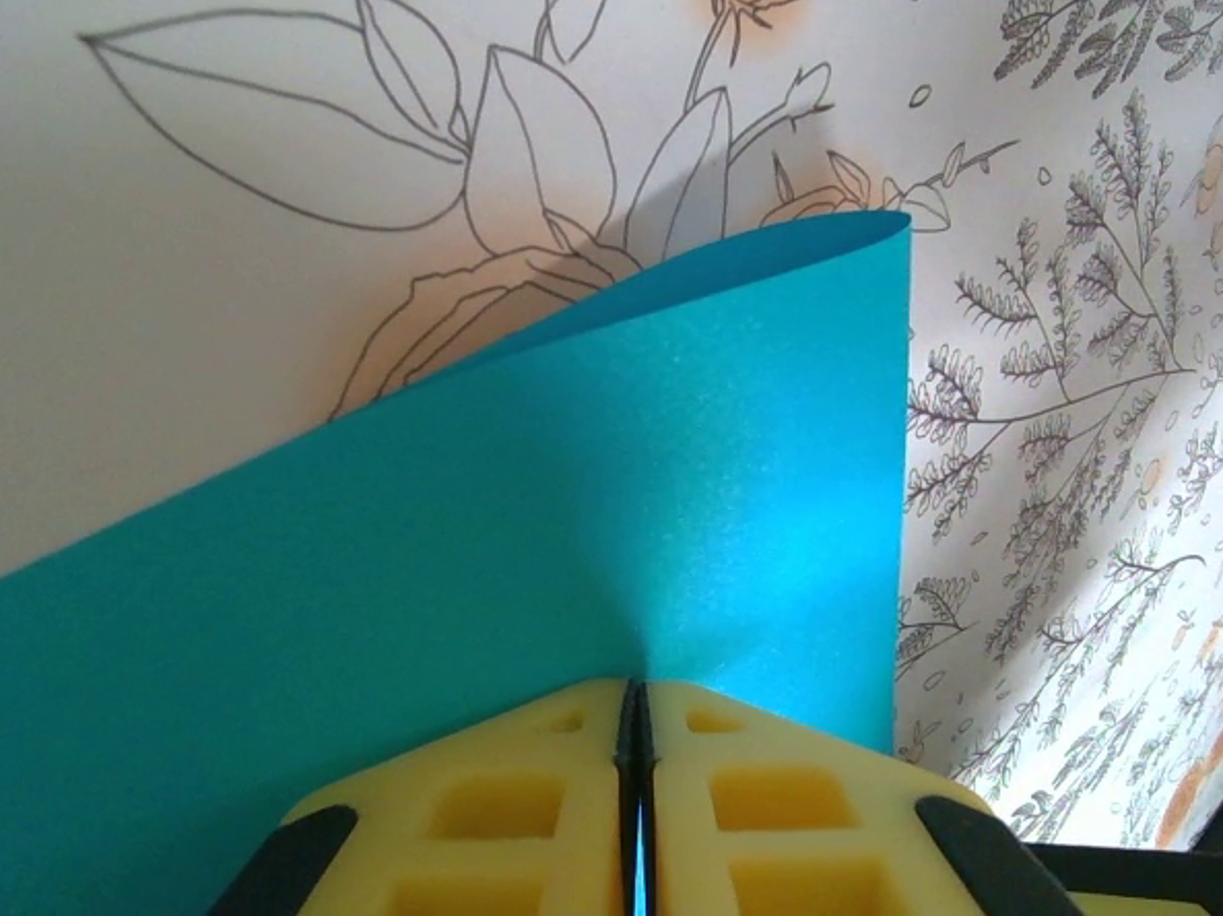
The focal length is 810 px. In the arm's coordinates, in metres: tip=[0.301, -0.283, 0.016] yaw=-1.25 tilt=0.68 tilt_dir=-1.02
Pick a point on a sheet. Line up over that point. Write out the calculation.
Sheet: at (572, 545)
Going straight down, the gripper lands at: (627, 709)
Gap right in the image: about -0.009 m
Gap up in the image: about 0.026 m
Image right, in the arm's axes = (cos(yaw), sin(yaw)) = (cos(-1.25), sin(-1.25)) = (0.315, -0.949)
Image up, in the arm's axes = (-sin(yaw), cos(yaw)) = (0.949, 0.315)
Move = gap right * image right + gap up * image up = -0.009 * (0.315, -0.949) + 0.026 * (0.949, 0.315) = (0.022, 0.017) m
Target = tip + move = (0.301, -0.283) + (0.022, 0.017) = (0.323, -0.266) m
Distance to move = sqrt(0.022^2 + 0.017^2) = 0.028 m
Lined up already (within 0.02 m)? 0.028 >= 0.02, so no
